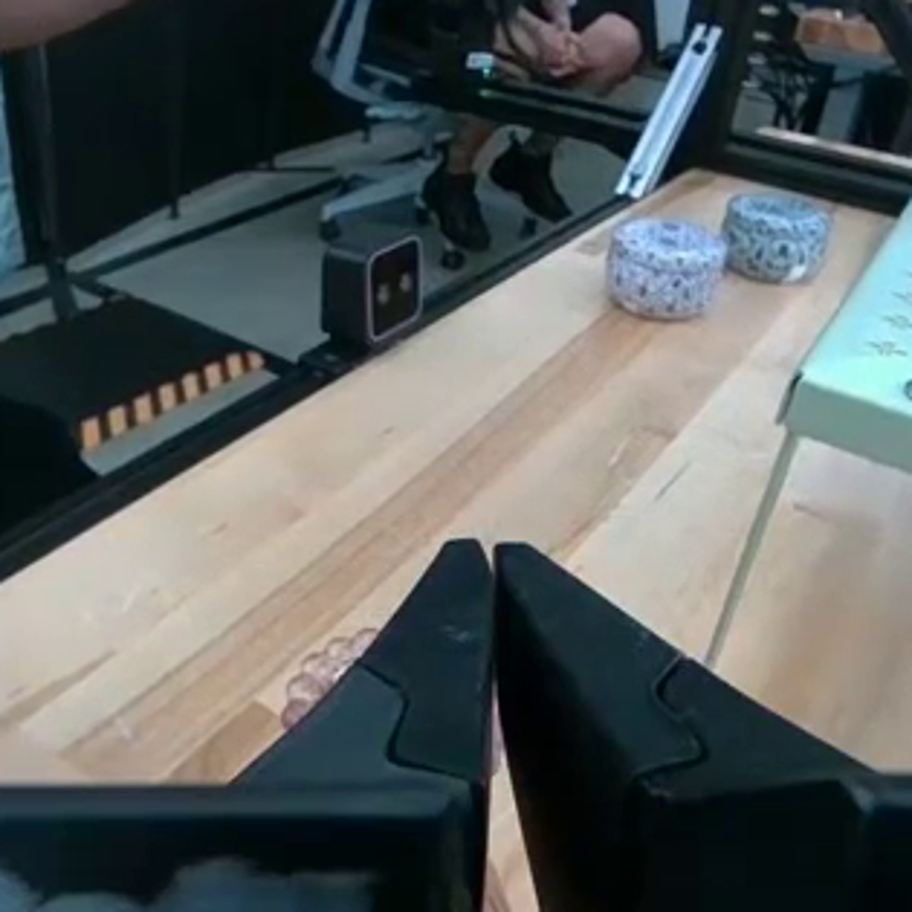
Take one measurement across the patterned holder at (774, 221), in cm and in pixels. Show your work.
Actual size ~ 5.3 cm
Edge pixels: (777, 195), (777, 282)
Size in pixels = 282 - 195 = 87 px
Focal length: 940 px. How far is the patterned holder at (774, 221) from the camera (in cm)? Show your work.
Depth = focal length * actual size / size in pixels = 940 * 5.3 / 87 = 57.3 cm
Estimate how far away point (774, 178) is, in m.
0.724
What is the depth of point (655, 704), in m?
0.067
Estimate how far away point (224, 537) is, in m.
0.331
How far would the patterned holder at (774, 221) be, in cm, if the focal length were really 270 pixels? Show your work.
Depth = focal length * actual size / size in pixels = 270 * 5.3 / 87 = 16.4 cm
